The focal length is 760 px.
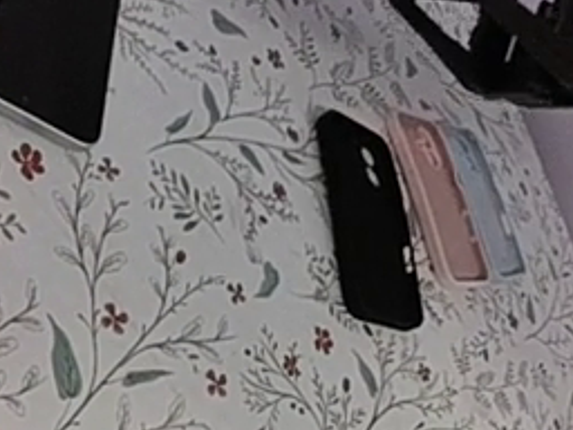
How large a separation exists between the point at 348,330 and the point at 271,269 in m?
0.07

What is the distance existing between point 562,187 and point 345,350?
0.59 metres

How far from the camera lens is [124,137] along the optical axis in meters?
0.38

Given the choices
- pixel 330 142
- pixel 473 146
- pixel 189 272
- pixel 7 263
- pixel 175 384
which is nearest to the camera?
pixel 7 263

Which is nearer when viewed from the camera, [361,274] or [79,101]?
[79,101]

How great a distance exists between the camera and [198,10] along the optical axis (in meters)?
0.47

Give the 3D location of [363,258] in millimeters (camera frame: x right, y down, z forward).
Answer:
(50, 28, 491)

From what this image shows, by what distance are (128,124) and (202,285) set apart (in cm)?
9.1

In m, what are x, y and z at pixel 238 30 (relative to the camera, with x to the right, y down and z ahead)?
(-0.032, -0.123, 0.499)

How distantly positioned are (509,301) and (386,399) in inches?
9.85

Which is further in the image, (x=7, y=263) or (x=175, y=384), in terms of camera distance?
(x=175, y=384)

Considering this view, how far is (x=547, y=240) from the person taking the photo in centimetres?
80.1

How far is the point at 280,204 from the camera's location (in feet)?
1.49

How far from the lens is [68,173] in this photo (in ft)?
1.12

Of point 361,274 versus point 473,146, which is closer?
point 361,274

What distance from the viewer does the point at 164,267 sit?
1.193 ft

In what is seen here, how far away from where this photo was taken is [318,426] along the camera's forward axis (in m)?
0.40

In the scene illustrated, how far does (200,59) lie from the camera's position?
17.85 inches

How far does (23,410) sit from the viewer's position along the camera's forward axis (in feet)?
0.90

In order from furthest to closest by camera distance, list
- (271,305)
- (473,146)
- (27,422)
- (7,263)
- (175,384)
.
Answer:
(473,146), (271,305), (175,384), (7,263), (27,422)

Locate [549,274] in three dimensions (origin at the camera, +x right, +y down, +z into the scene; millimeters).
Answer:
(275, 62, 765)

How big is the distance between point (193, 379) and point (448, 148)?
0.39 m

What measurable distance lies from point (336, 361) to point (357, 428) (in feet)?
0.13
